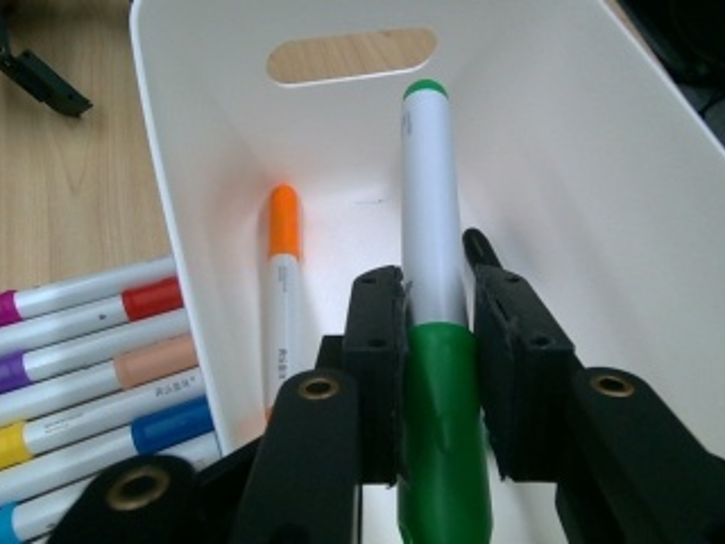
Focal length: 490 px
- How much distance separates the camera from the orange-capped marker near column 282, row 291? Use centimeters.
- 26.3 centimeters
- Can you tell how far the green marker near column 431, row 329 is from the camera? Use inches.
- 3.8 inches
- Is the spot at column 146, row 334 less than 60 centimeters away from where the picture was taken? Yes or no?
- Yes
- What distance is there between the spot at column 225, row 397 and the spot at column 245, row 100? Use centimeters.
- 15.3 centimeters
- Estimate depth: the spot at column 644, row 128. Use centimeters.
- 19.0 centimeters
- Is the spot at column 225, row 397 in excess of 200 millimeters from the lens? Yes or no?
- No
